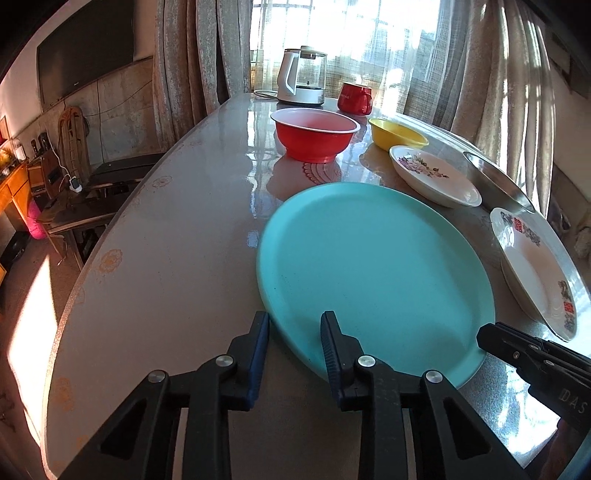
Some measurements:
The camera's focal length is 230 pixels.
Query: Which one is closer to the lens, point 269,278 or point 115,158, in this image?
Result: point 269,278
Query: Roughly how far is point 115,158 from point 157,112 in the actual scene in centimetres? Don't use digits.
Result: fifty centimetres
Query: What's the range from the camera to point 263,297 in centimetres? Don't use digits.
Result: thirteen centimetres
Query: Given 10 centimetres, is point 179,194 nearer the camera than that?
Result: nope
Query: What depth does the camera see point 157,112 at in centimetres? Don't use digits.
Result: eighty-two centimetres
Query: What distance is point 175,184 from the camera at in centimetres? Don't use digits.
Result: twenty-two centimetres
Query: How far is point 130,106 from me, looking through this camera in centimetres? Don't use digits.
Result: eighty centimetres
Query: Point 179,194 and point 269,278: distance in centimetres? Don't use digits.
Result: fifteen centimetres
